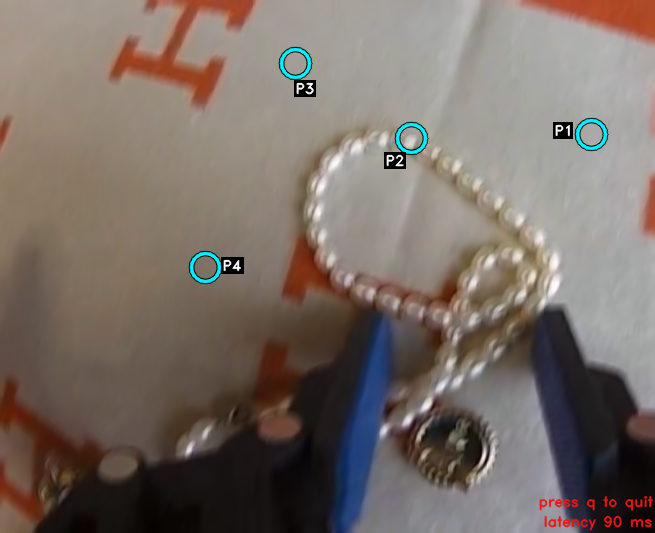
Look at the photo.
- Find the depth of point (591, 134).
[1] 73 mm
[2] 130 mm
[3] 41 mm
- 2
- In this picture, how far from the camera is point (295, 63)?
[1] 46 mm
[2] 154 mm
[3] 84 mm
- 2
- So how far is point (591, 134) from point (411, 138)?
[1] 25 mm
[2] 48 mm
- 2
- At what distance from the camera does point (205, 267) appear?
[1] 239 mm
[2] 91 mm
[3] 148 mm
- 3
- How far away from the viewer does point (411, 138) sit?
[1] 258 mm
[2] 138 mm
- 2
